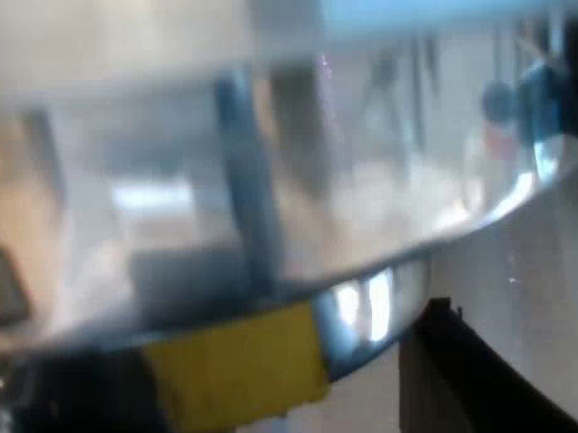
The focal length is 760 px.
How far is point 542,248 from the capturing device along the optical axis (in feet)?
0.54

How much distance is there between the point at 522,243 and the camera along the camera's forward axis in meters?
0.16

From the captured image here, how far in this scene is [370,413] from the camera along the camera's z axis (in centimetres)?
17.4

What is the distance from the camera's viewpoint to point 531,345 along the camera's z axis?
0.16 m

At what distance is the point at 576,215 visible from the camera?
162 millimetres

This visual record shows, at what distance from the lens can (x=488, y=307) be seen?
0.539 feet

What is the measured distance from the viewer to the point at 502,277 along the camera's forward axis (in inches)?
6.45

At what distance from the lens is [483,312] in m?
0.17
